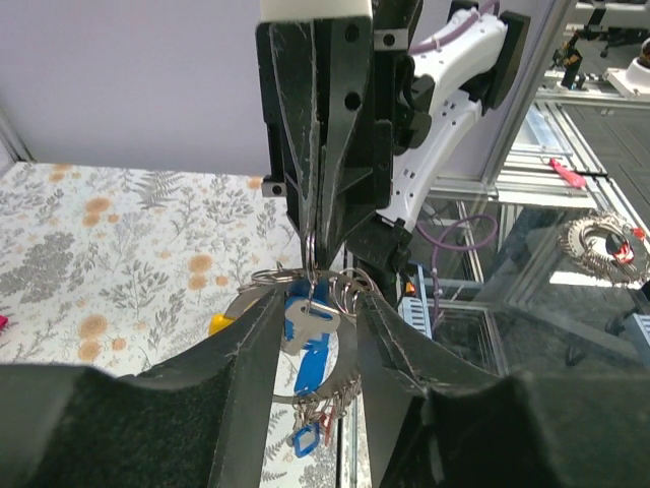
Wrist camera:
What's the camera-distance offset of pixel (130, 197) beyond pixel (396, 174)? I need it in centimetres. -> 23 cm
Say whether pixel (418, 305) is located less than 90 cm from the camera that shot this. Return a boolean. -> true
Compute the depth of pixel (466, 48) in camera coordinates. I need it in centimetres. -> 41 cm
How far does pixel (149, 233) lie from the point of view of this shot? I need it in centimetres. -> 71 cm
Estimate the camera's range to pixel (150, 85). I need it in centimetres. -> 75 cm
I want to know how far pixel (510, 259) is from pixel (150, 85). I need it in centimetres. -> 75 cm
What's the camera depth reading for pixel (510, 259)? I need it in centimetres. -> 71 cm
